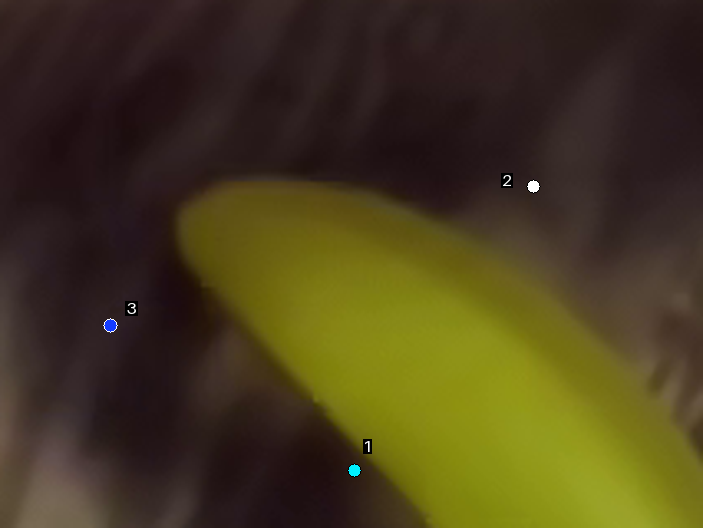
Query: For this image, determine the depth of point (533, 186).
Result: about 176 millimetres
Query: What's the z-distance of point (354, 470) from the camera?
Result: about 175 millimetres
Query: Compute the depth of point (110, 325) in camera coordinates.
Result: about 179 millimetres
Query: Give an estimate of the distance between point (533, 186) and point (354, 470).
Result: about 46 millimetres
